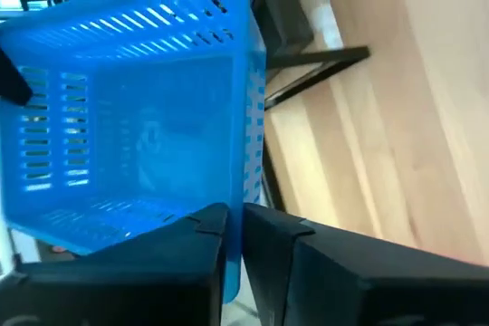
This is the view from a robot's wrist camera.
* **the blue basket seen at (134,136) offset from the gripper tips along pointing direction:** 9.1 centimetres
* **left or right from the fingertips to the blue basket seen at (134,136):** Left
